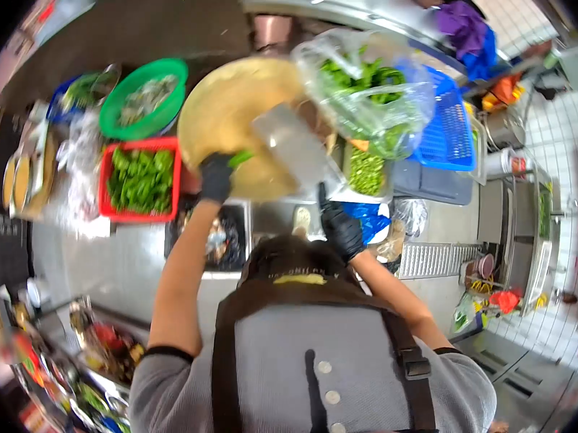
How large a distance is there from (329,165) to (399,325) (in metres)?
0.366

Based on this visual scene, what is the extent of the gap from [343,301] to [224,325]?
14.3cm

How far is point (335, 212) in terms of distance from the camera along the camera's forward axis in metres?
0.445

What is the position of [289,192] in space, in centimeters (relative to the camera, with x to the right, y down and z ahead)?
(0.2, -6.2, 58.4)

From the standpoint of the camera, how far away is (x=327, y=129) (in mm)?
554

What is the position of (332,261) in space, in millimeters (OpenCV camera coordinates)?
(101, 105, 502)

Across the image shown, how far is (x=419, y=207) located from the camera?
1469 mm

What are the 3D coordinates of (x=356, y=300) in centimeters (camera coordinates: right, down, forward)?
(8.2, 10.2, 25.0)

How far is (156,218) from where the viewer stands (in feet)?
1.941

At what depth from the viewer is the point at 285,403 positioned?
0.428ft

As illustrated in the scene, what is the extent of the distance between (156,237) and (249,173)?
118.4 cm

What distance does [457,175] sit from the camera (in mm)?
718

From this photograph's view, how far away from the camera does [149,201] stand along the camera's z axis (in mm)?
559

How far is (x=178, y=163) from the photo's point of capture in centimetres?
54.5

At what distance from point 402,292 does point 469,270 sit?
234.4 centimetres

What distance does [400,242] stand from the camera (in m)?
1.324

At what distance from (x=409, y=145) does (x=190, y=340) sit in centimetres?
65.0
